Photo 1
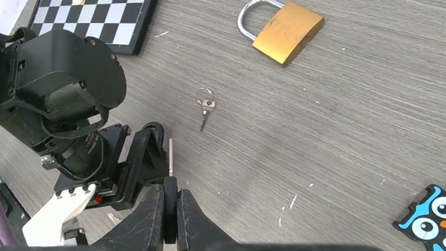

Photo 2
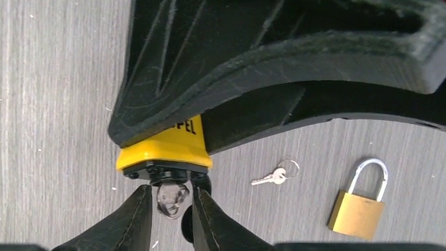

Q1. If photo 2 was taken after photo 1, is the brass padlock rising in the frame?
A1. No.

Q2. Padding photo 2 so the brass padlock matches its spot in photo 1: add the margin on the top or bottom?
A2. Bottom.

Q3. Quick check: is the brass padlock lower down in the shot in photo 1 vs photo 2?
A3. No.

